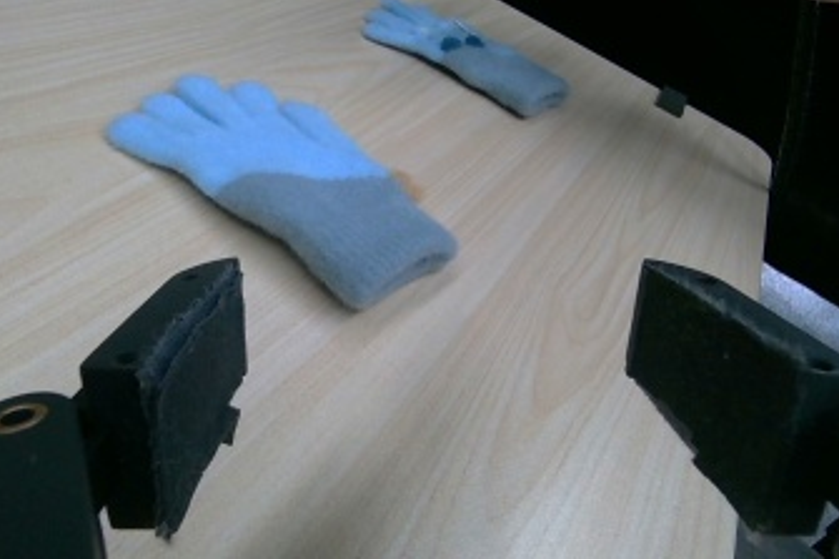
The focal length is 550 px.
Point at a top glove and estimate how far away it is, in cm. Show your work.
Pixel: (406, 26)
Endpoints: (373, 9), (560, 104)
Span in the image = √((560 − 373)² + (104 − 9)²) = 210 px
Physical span ≈ 13.6 cm
Distance = focal length × physical span ÷ span in the image = 550 × 13.6 ÷ 210 = 35.6 cm
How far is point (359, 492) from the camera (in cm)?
14.2
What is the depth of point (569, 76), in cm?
39.2
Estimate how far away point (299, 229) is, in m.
0.178
